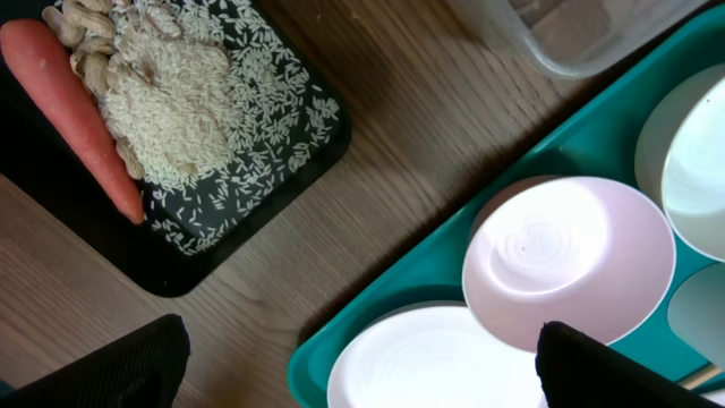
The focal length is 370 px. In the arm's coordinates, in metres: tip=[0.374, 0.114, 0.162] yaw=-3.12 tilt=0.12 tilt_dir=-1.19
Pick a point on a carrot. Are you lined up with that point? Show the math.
Carrot: at (34, 51)
Spot straight below the gripper: (373, 172)
Error right in the image ≈ -0.196 m
Error up in the image ≈ 0.074 m
Image right, in the arm's axes = (cos(yaw), sin(yaw)) = (cos(-3.12), sin(-3.12)) = (-1.000, -0.022)
Image up, in the arm's axes = (-sin(yaw), cos(yaw)) = (0.022, -1.000)
Move = error right × image right + error up × image up = -0.196 × (-1.000, -0.022) + 0.074 × (0.022, -1.000) = (0.198, -0.070) m
Goal = tip + move = (0.374, 0.114) + (0.198, -0.070) = (0.572, 0.044) m
Distance to move = √(0.198² + (-0.070)²) = 0.210 m
Lined up (within 0.02 m)? 0.210 ≥ 0.02, so no
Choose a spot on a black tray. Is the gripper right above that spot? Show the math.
Black tray: at (41, 164)
Spot straight below the gripper: (373, 172)
Error right in the image ≈ -0.222 m
Error up in the image ≈ 0.005 m
Image right, in the arm's axes = (cos(yaw), sin(yaw)) = (cos(-3.12), sin(-3.12)) = (-1.000, -0.022)
Image up, in the arm's axes = (-sin(yaw), cos(yaw)) = (0.022, -1.000)
Move = error right × image right + error up × image up = -0.222 × (-1.000, -0.022) + 0.005 × (0.022, -1.000) = (0.222, 0.000) m
Goal = tip + move = (0.374, 0.114) + (0.222, 0.000) = (0.596, 0.114) m
Distance to move = √(0.222² + 0.000²) = 0.222 m
Lined up (within 0.02 m)? 0.222 ≥ 0.02, so no
